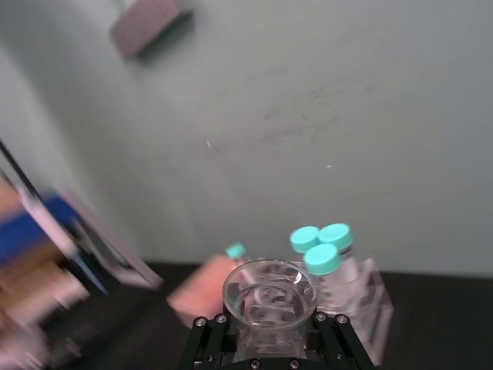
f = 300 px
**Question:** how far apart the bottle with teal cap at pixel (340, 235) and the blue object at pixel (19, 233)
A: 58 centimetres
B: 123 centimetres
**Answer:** A: 58 centimetres

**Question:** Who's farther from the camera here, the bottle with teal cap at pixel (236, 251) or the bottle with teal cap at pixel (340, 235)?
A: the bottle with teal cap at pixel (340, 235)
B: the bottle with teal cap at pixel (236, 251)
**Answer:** B: the bottle with teal cap at pixel (236, 251)

